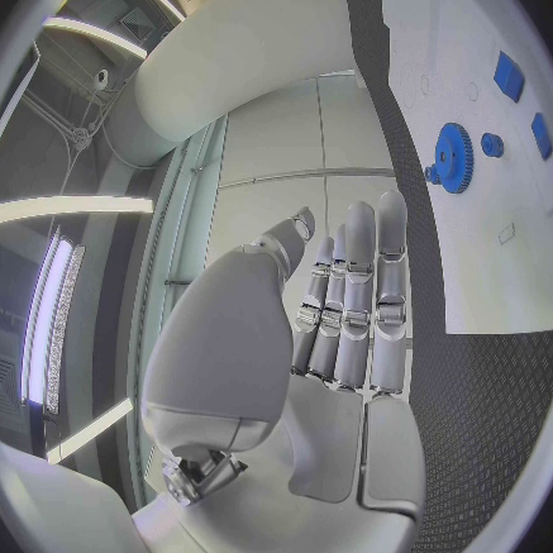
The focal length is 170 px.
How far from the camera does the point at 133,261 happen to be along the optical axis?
1469 millimetres

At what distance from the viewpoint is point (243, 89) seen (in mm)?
961

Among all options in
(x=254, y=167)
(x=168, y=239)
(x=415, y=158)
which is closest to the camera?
(x=415, y=158)

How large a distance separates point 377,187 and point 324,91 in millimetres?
971

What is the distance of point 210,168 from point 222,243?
979mm

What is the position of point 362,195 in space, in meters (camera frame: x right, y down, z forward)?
(0.573, -0.430, 1.017)

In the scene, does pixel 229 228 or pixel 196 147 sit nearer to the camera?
pixel 229 228

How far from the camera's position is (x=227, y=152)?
1.46 metres

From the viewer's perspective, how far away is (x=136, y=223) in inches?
61.35

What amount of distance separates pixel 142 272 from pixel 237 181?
3.904ft

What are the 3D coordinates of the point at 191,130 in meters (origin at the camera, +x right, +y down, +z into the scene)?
(-0.775, -1.075, 1.257)

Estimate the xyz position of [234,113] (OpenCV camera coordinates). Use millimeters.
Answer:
(-454, -1447, 1549)

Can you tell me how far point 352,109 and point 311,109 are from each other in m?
0.35

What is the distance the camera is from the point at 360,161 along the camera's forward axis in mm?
1051

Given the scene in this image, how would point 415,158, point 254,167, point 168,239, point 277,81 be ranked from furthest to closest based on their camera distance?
1. point 168,239
2. point 254,167
3. point 277,81
4. point 415,158

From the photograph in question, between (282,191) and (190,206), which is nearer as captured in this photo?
(282,191)

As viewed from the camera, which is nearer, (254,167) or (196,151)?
(254,167)

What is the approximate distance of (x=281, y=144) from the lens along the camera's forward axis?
1.27 meters

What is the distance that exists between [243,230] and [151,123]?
1182 millimetres

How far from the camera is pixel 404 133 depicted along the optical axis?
0.726 feet

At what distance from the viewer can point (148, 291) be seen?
58.37 inches

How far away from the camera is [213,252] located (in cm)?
129.8

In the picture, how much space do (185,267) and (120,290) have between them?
833 millimetres
